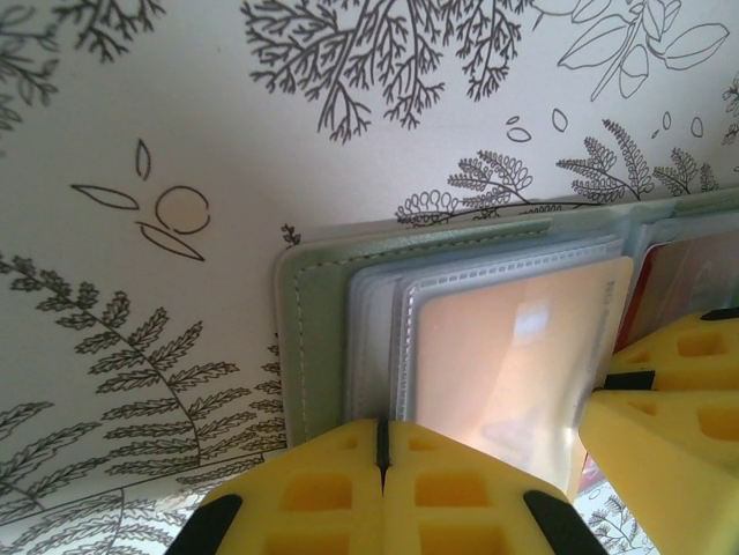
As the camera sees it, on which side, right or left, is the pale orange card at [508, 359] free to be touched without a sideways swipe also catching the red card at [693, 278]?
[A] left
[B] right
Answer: A
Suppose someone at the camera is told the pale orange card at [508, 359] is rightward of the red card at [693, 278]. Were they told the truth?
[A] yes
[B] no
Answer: B
